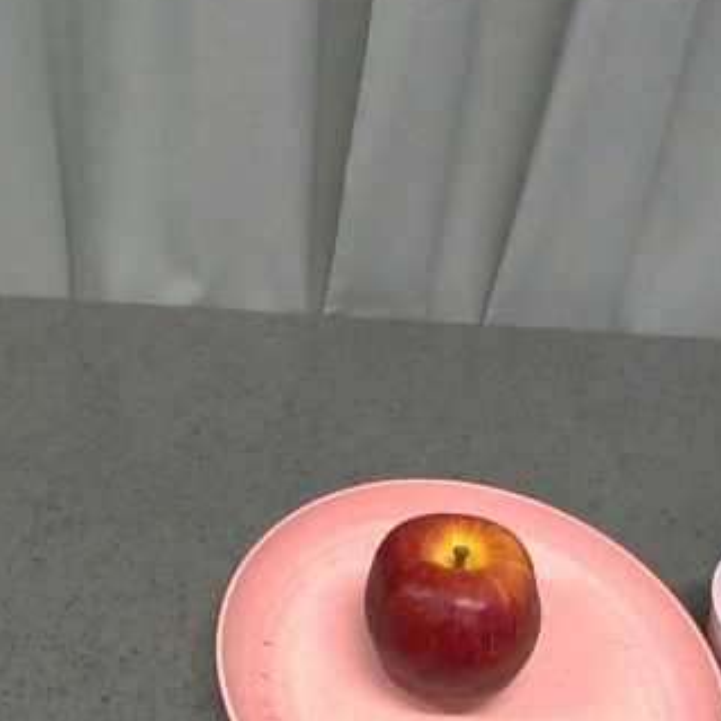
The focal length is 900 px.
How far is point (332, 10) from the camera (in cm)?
59.5
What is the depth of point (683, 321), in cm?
70.7
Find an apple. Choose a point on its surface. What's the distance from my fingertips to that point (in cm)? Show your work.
Where the fingertips would meet: at (353, 539), depth ~ 10.2 cm
Apple: at (451, 589), depth ~ 36.9 cm
Forward = object depth - fingertip depth = 36.9 - 10.2 = 26.7 cm
Right of the fingertips ~ 6.8 cm
Down from the fingertips ~ 6.9 cm
Distance = sqrt(forward**2 + right**2 + down**2) = sqrt(26.7**2 + 6.8**2 + 6.9**2) = 28.4 cm
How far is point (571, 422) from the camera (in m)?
0.606
